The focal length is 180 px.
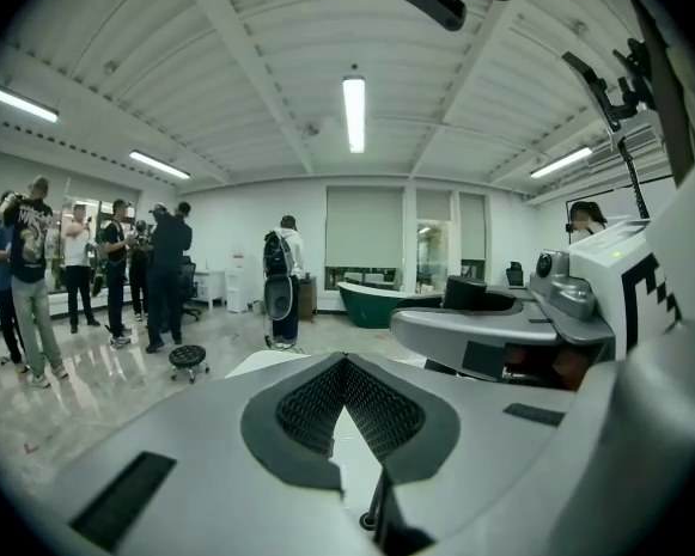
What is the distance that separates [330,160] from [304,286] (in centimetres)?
234.1

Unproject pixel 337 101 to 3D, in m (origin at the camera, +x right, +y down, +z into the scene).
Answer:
(-0.096, -2.013, 1.528)

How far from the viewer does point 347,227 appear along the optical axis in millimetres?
3492

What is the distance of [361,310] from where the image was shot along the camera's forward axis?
9.298 ft

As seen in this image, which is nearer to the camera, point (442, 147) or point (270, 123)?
point (270, 123)

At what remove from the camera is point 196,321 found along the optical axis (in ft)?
7.969

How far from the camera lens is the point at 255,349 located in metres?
1.951

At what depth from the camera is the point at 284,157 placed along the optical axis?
2742mm

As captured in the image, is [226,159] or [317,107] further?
[226,159]

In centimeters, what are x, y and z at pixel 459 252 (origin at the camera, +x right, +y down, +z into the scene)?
(229.2, -48.8, 334.3)

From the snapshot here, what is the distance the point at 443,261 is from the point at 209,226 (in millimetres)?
5180

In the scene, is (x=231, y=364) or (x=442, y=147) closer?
(x=231, y=364)

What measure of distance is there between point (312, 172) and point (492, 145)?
311.4 cm

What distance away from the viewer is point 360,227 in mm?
3483

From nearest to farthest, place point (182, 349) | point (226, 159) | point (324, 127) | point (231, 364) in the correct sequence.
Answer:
point (182, 349) → point (231, 364) → point (324, 127) → point (226, 159)

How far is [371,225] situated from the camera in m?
3.470

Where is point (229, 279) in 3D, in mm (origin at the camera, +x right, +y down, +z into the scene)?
(-2291, 47, 3132)

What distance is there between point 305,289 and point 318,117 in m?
2.510

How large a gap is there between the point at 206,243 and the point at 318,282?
111.07 inches

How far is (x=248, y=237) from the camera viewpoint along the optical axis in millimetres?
3462

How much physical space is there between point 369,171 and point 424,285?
246.3 cm

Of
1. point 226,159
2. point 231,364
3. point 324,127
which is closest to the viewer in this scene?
point 231,364

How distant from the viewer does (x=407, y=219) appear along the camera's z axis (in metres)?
3.345
